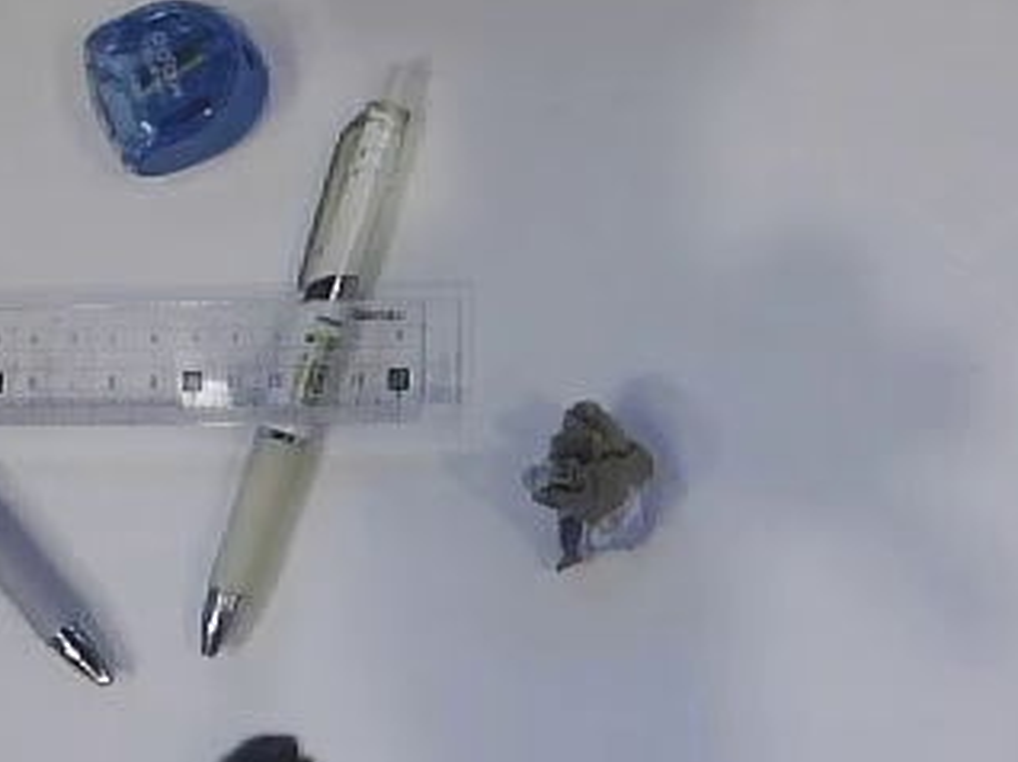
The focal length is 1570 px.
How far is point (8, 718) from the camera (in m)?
0.383
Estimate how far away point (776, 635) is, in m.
0.362
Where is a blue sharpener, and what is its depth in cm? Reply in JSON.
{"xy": [180, 75], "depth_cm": 37.8}
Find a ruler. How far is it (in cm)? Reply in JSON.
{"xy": [129, 360], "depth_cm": 37.9}
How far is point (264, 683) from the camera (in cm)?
37.6
